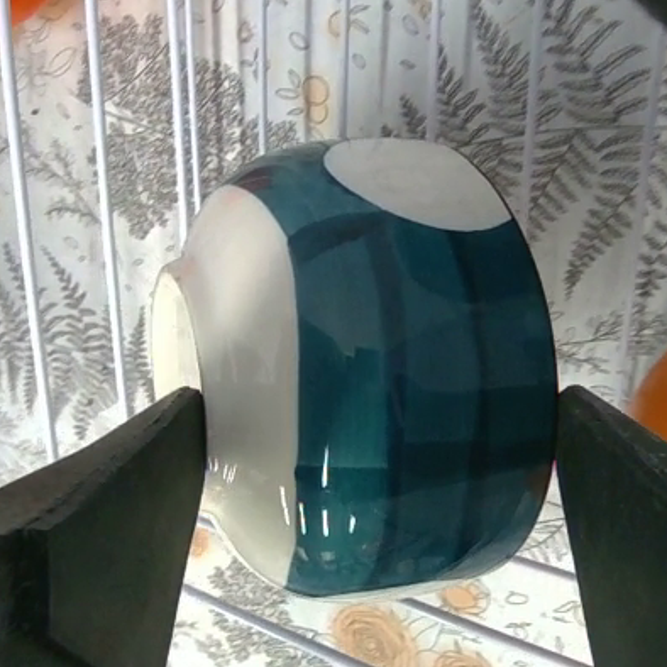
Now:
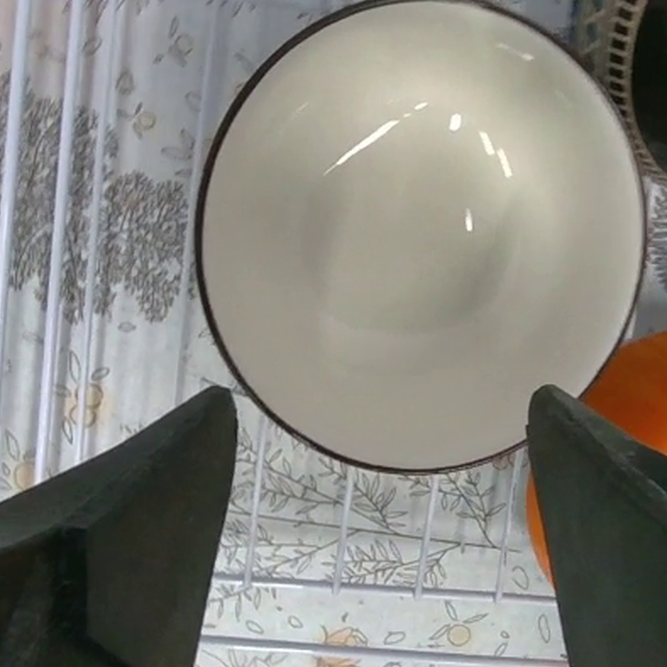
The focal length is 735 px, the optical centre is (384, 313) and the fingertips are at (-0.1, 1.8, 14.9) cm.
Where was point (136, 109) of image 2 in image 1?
[253, 57]
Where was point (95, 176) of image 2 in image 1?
[231, 121]
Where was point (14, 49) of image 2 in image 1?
[168, 19]
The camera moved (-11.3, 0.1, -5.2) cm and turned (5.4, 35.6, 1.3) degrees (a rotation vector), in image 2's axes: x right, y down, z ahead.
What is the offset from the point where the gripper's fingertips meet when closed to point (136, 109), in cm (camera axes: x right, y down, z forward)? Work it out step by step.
Same point in image 1: (253, 57)
Lens distortion: small
Corrected for the turn = (253, 57) rotated by (-5.4, -35.6, -1.3) degrees = (-360, 59)
Disparity in x = -360 - 136 = -496 px
Pixels from centre = -360 - 384 = -744 px
Depth = (focal length × move right - pixels from centre × move ahead) / disparity = (735 × (-11.3) - (-744) × (-5.2)) / (-496) = (-8305.5 - 3868.8) / (-496) = -12174.3 / (-496) = 24.5 cm
Right of the camera = (x - centre x) × depth / focal length = (136 - 384) × 24.5 / 735 = -8.3 cm
Down from the camera = (y - centre y) × depth / focal length = (109 - 313) × 24.5 / 735 = -6.8 cm
Offset = (right, down, depth) - fingertips = (-8.3, -6.8, 24.5) - (-0.1, 1.8, 14.9) = (-8.2, -8.6, 9.6) cm
Between the fingers? no
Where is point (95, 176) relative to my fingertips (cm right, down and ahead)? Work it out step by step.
Same point in image 1: (231, 121)
Lens distortion: small
Corrected for the turn = (231, 121) rotated by (-5.4, -35.6, -1.3) degrees = (-406, 140)
Disparity in x = -406 - 95 = -501 px
Pixels from centre = -406 - 384 = -790 px
Depth = (focal length × move right - pixels from centre × move ahead) / disparity = (735 × (-11.3) - (-790) × (-5.2)) / (-501) = (-8305.5 - 4108) / (-501) = -12413.5 / (-501) = 24.8 cm
Right of the camera = (x - centre x) × depth / focal length = (95 - 384) × 24.8 / 735 = -9.8 cm
Down from the camera = (y - centre y) × depth / focal length = (176 - 313) × 24.8 / 735 = -4.6 cm
Offset = (right, down, depth) - fingertips = (-9.8, -4.6, 24.8) - (-0.1, 1.8, 14.9) = (-9.7, -6.4, 9.9) cm
Between the fingers? no
